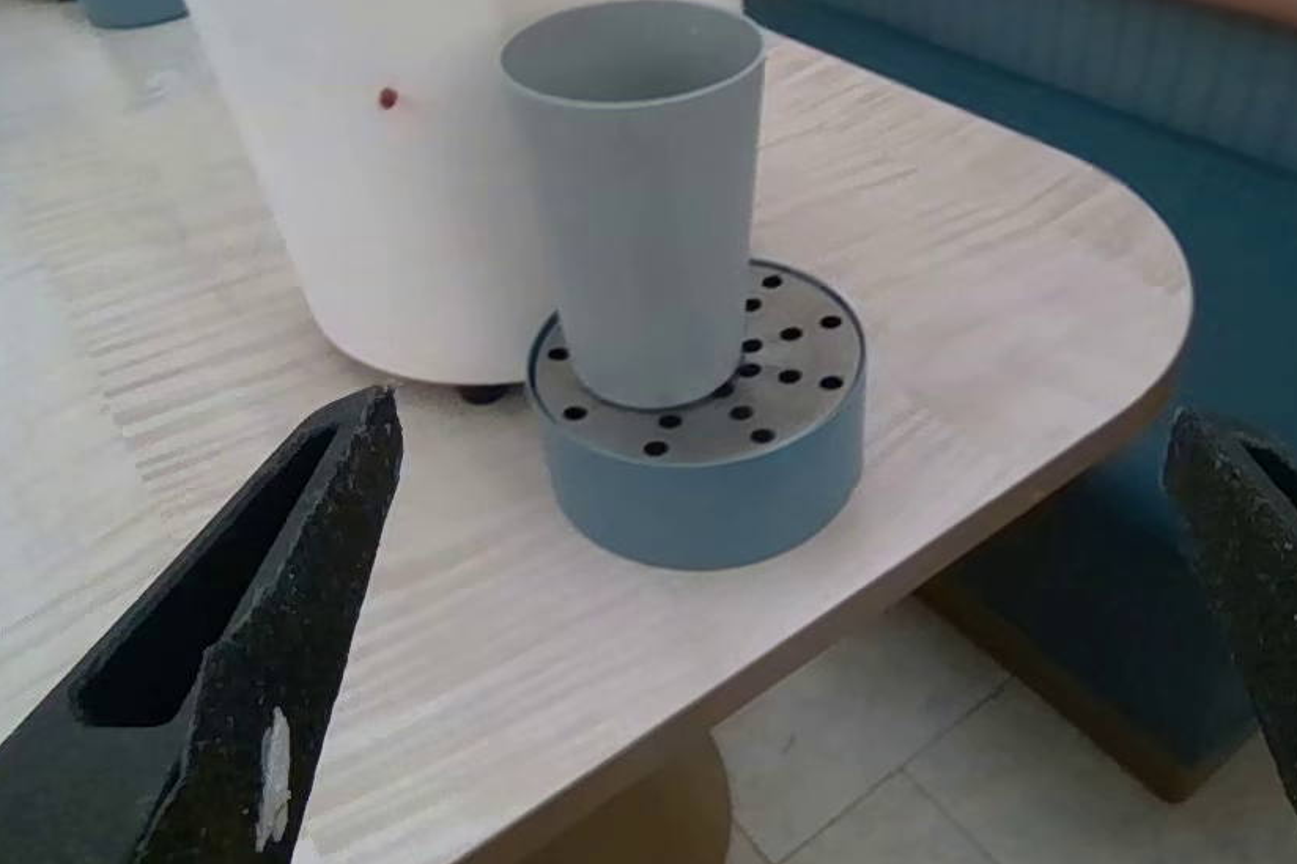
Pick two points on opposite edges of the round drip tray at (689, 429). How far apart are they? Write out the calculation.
True span ≈ 11.1 cm
Edges: (550, 469), (863, 380)
Apparent span = √((863 − 550)² + (469 − 380)²) = 325 px
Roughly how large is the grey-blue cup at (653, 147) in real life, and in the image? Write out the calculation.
True span ≈ 12.6 cm
Edges: (620, 2), (711, 393)
Apparent span = √((711 − 620)² + (393 − 2)²) = 401 px
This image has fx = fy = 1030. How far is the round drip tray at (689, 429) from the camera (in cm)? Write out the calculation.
Depth = focal length × true span ÷ apparent span = 1030 × 11.1 ÷ 325 = 35.2 cm
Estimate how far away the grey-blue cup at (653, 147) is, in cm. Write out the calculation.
Depth = focal length × true span ÷ apparent span = 1030 × 12.6 ÷ 401 = 32.4 cm
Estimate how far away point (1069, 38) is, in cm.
118.8
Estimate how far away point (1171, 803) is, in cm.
99.6
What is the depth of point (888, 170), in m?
0.547
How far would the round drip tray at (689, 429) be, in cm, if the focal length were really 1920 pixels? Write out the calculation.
Depth = focal length × true span ÷ apparent span = 1920 × 11.1 ÷ 325 = 65.6 cm
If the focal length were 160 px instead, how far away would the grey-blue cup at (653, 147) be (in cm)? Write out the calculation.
Depth = focal length × true span ÷ apparent span = 160 × 12.6 ÷ 401 = 5.0 cm
